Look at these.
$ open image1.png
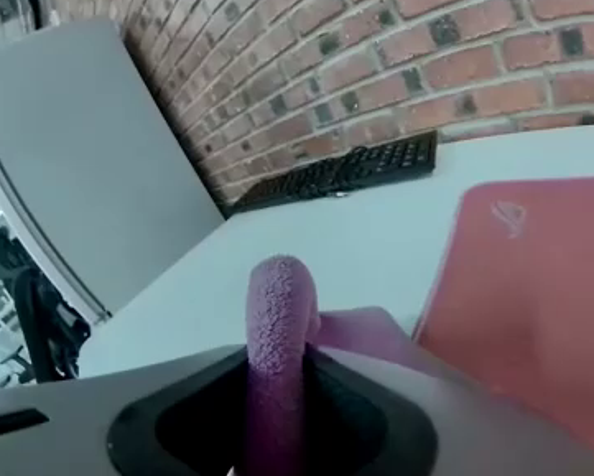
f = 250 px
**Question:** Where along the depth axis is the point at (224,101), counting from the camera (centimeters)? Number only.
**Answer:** 59.1

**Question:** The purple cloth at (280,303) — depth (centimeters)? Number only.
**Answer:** 10.0

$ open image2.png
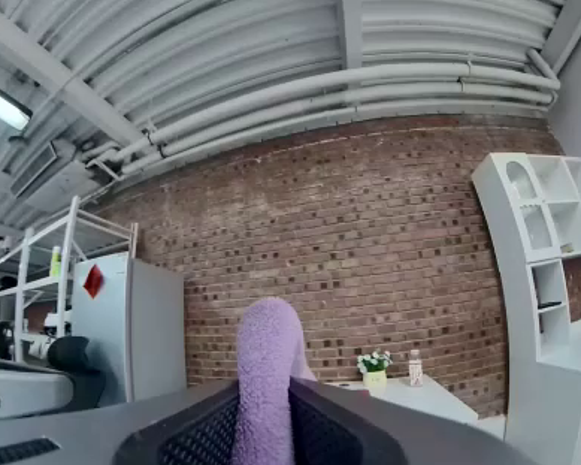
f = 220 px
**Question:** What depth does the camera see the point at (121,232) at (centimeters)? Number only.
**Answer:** 162.1

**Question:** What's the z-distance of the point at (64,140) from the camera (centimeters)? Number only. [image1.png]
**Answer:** 47.6

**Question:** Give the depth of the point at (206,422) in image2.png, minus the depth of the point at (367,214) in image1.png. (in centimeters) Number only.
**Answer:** -24.4

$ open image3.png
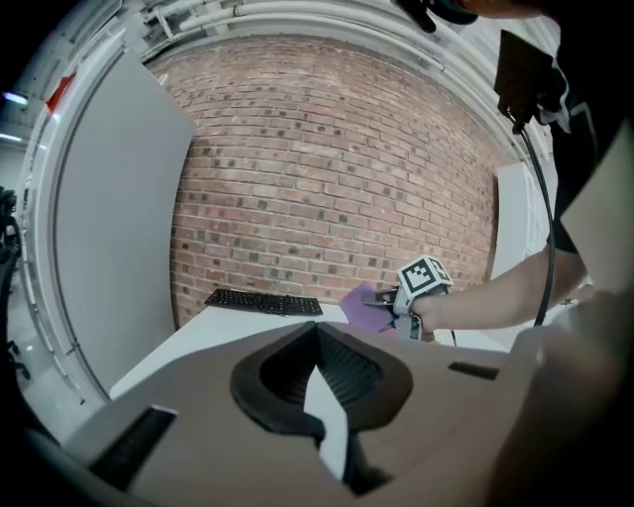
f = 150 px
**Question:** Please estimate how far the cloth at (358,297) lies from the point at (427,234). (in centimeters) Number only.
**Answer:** 65.1

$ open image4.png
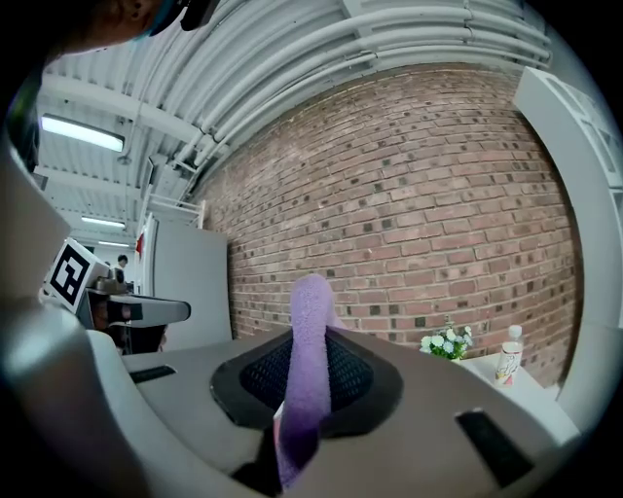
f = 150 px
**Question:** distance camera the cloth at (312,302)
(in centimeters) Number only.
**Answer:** 10.0

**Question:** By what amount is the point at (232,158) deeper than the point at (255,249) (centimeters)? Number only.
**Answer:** 35.8

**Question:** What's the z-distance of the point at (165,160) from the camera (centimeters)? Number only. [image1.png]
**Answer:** 69.9

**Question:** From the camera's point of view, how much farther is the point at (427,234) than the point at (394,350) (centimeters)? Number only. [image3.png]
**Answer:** 65.2

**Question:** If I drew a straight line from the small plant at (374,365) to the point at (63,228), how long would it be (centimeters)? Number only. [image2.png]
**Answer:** 218.5

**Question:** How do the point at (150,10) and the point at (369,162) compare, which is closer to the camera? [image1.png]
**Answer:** point at (369,162)

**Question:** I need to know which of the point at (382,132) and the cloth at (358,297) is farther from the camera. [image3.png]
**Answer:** point at (382,132)

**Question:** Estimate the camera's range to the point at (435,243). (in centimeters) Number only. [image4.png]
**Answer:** 47.1

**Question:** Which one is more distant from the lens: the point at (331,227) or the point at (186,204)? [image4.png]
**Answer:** point at (186,204)

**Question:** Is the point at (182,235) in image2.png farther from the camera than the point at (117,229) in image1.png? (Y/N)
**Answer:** Y

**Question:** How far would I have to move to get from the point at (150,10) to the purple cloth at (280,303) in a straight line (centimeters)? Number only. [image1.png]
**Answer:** 89.5

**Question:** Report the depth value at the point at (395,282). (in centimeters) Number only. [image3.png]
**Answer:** 72.6

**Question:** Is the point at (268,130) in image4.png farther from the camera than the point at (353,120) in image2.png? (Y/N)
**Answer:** N

